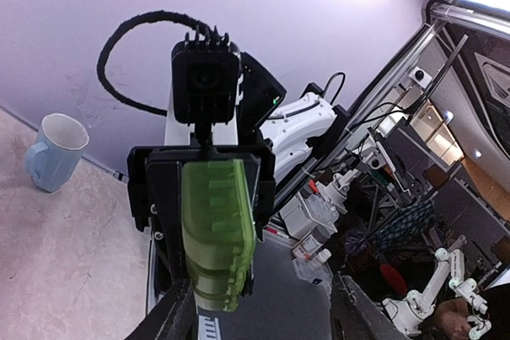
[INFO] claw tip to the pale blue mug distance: 406 mm
